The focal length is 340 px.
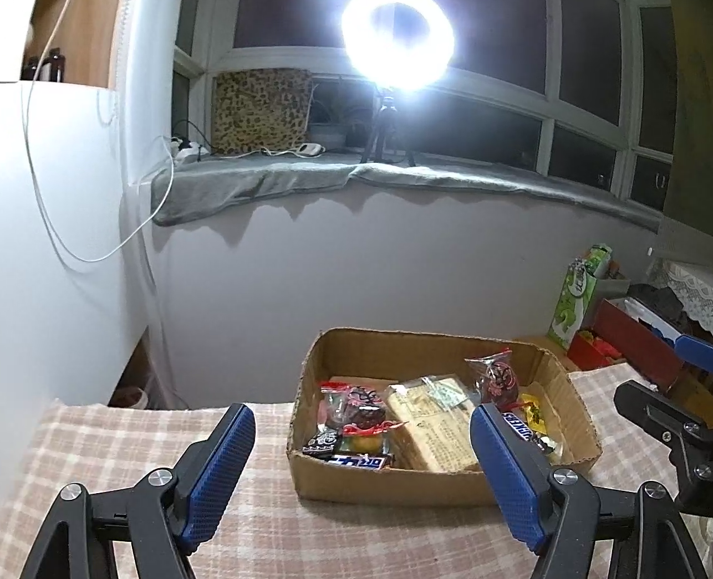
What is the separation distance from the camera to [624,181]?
1.593 meters

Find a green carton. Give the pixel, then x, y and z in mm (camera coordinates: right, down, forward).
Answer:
(580, 294), at (633, 2, 817)

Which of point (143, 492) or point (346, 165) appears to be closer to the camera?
point (143, 492)

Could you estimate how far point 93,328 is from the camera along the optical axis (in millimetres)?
440

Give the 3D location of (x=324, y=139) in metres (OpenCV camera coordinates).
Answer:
(-0.119, -0.550, 1.160)

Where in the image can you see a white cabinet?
[9,280]

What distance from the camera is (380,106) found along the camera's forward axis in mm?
720

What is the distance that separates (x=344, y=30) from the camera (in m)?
0.602

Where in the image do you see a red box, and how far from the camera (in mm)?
[630, 336], 684 mm

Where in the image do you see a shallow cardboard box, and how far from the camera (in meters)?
(385, 489), 0.216 meters

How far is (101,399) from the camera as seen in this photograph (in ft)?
1.432

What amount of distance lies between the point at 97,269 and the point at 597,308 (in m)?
1.188

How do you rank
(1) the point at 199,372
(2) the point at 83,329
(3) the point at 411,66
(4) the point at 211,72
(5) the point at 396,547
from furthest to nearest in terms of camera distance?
(4) the point at 211,72, (1) the point at 199,372, (3) the point at 411,66, (2) the point at 83,329, (5) the point at 396,547

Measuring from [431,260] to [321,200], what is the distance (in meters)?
0.281

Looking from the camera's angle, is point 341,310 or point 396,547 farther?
point 341,310

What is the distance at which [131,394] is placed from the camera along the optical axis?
62.9 centimetres

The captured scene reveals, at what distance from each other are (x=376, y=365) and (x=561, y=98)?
6.005ft

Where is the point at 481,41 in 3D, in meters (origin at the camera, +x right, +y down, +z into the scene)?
(0.573, -1.188, 1.218)

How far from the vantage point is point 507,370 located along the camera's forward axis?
31.5 cm

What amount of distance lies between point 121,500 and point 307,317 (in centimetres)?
70.1

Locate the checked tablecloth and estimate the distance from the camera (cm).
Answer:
(313,568), 18.2 cm

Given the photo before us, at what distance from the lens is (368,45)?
61.8cm
